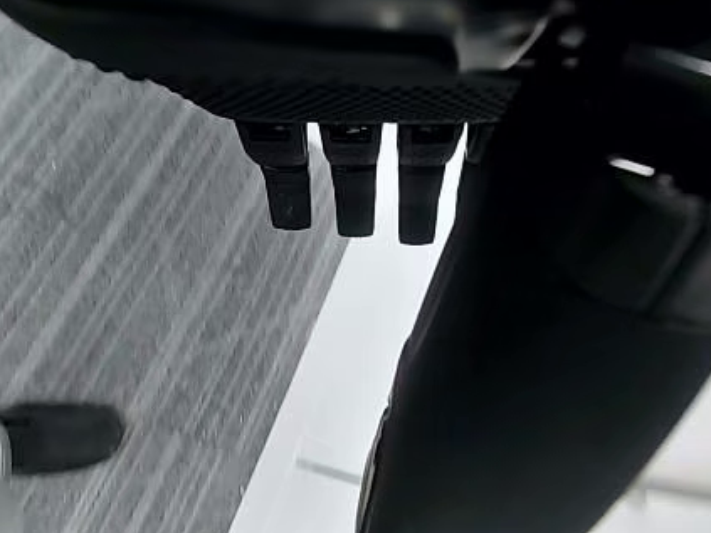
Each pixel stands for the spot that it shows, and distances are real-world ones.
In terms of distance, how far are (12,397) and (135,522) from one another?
18.5 centimetres

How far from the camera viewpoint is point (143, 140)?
0.65m

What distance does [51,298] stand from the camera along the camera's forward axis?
56.6 centimetres

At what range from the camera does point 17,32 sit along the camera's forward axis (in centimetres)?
60.0

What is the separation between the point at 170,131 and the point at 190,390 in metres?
0.33

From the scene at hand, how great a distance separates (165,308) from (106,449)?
16.6 cm

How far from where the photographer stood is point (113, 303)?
59.5 cm

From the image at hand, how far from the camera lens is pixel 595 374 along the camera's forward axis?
0.171 ft

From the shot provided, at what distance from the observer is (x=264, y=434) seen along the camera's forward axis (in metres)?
0.65

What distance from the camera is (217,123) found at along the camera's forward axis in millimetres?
704

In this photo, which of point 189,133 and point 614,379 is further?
point 189,133

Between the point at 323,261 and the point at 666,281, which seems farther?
the point at 323,261

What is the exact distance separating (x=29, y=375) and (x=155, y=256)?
0.592 feet

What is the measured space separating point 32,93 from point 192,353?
1.146ft

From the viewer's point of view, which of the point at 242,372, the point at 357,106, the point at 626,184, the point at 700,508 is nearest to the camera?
the point at 626,184

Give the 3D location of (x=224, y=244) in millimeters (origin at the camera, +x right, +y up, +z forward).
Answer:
(-172, 28, 676)

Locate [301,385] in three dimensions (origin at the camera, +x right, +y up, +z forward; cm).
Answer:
(-6.8, -15.6, 65.4)

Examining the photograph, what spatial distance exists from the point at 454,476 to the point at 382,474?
1.2cm

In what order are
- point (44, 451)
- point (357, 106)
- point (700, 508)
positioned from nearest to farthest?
point (357, 106)
point (700, 508)
point (44, 451)

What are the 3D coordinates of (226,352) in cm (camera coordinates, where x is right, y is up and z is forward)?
(-16.3, -11.1, 64.9)

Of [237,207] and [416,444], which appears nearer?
[416,444]

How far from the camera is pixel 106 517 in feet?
1.80

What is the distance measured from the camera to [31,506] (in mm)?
520
